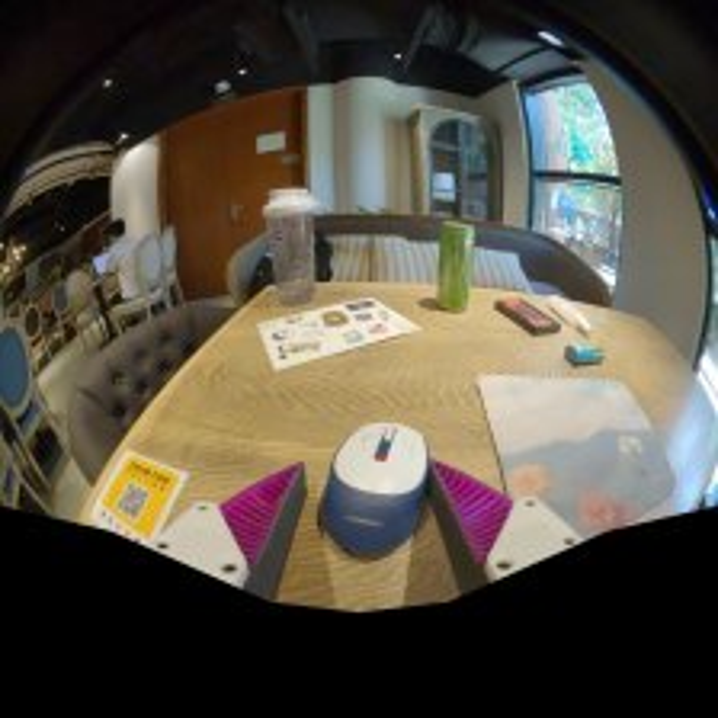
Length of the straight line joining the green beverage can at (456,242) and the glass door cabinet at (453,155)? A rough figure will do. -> 243 centimeters
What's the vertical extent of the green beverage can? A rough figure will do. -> 14 centimeters
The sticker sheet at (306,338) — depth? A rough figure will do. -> 40 centimeters
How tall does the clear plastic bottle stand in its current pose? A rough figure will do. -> 21 centimeters
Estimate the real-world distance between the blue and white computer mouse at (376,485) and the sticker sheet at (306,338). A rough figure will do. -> 28 centimeters
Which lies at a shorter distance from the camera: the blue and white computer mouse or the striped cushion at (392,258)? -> the blue and white computer mouse
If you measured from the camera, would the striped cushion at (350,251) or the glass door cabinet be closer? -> the striped cushion
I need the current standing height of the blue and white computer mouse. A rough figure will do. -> 4 centimeters
